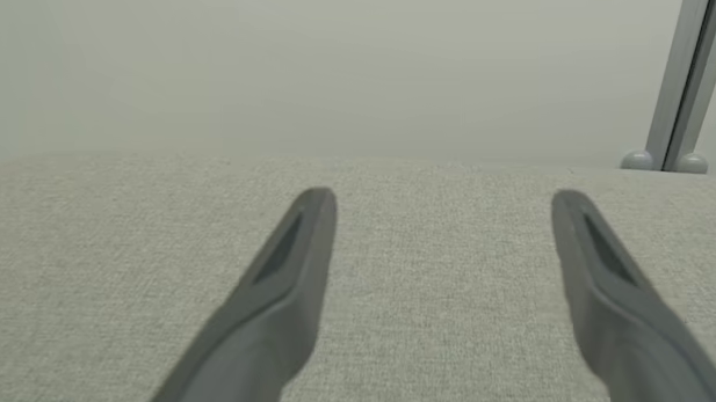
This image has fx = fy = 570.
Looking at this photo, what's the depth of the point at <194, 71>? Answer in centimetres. 74.1 centimetres.
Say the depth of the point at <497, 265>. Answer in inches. 12.1 inches.
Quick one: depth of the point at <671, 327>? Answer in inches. 2.7 inches.
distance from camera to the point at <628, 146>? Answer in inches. 27.0 inches.
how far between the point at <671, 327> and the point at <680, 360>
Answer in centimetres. 0.6 centimetres.
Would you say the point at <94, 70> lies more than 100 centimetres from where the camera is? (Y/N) N.
